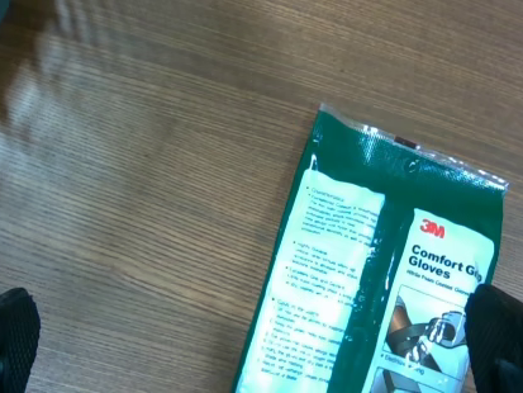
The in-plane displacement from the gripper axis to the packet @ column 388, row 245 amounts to 7.9 cm right and 7.6 cm down.
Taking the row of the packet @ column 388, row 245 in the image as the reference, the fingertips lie below it.
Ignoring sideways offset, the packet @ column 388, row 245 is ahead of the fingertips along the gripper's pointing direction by 12.6 cm.
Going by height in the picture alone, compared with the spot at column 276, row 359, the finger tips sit higher.
